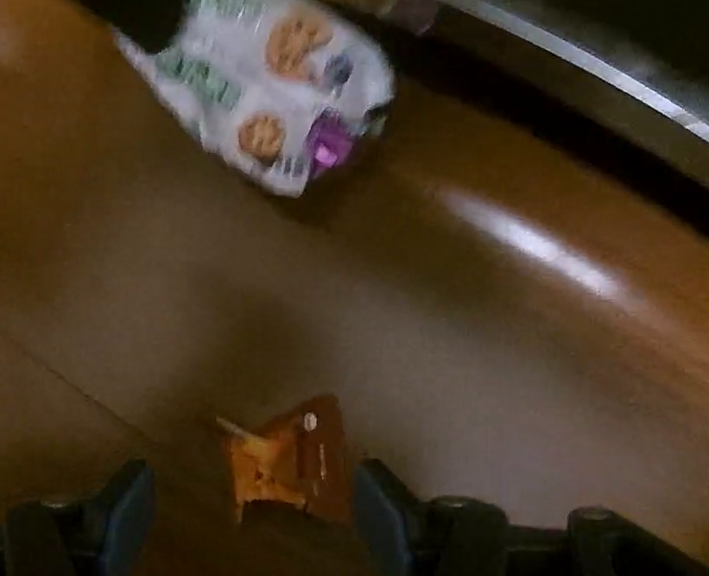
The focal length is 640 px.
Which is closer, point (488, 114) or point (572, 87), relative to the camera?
point (572, 87)

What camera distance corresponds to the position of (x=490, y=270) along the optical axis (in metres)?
0.318

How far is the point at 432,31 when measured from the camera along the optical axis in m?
0.286

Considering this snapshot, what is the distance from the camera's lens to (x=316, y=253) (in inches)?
12.64

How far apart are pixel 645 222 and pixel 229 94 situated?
0.753ft

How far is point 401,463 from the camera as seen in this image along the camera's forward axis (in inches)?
11.75

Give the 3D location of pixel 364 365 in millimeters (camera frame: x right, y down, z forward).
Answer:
(5, 37, 309)

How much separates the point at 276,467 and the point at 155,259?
124 mm

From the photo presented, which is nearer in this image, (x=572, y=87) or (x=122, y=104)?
(x=572, y=87)

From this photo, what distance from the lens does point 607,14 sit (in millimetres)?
217

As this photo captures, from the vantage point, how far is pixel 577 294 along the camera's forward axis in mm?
314

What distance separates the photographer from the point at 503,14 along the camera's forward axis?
234mm

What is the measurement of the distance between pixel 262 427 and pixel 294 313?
2.28 inches

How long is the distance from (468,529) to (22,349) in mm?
299

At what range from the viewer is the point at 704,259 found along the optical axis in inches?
12.45

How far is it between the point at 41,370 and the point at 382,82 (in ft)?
0.754

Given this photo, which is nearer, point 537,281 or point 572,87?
point 572,87

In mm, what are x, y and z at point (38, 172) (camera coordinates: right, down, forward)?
(-181, -70, 336)

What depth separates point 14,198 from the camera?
334 mm

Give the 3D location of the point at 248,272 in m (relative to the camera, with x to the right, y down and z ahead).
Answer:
(-0.053, -0.008, 0.320)

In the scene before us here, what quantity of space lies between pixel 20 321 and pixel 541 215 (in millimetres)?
285
